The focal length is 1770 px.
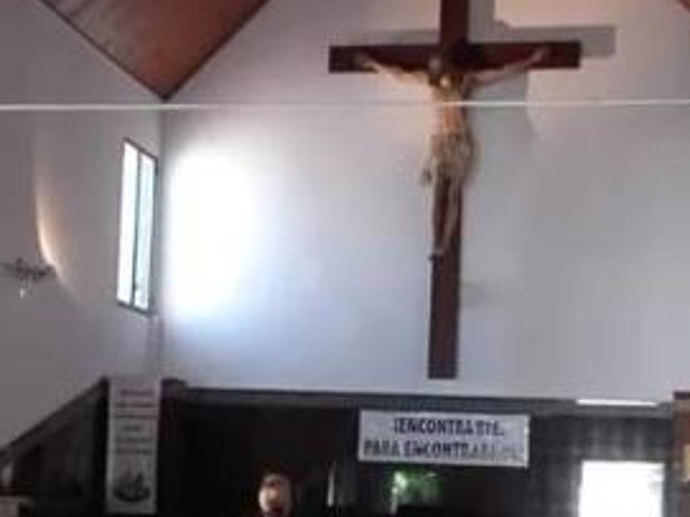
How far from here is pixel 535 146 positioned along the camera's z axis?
13.6 meters

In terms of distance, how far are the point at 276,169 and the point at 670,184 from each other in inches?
123

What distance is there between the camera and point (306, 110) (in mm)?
13978

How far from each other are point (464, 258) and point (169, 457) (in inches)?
109

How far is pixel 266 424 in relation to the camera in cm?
1384

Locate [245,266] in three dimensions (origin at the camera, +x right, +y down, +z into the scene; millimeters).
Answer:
(-791, 61, 14097)

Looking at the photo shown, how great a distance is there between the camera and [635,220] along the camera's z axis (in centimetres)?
1333

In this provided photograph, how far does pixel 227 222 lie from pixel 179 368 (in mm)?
1223

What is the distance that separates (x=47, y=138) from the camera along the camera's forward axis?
39.8 feet

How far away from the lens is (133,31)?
13024 millimetres

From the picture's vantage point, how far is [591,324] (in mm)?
13336

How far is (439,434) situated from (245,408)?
5.13 ft

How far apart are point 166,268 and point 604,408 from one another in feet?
12.1

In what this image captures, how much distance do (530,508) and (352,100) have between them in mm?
3449

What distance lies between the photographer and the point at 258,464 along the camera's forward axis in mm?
13777

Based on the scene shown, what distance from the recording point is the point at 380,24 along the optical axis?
13976 millimetres

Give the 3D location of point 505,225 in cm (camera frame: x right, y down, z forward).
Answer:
(124, -26, 1365)

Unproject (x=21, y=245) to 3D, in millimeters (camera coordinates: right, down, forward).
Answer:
(-2142, -84, 11749)
